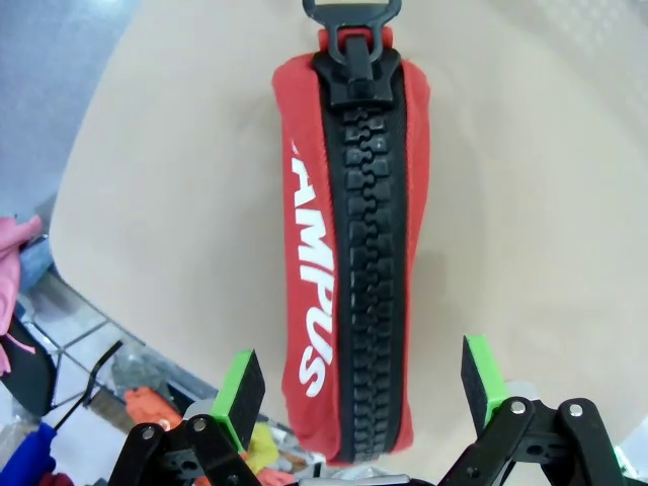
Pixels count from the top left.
larger camera distance point 150,113 or point 126,360: point 126,360
viewer distance to point 135,390 (cm): 121.8
d(point 473,69, point 150,113) (cm): 20.2
range offset point 542,261 behind point 457,32 (cm): 3.9
point 473,69 range from camera (cm): 18.7
true distance point 135,390 to point 403,36 (cm): 145.9
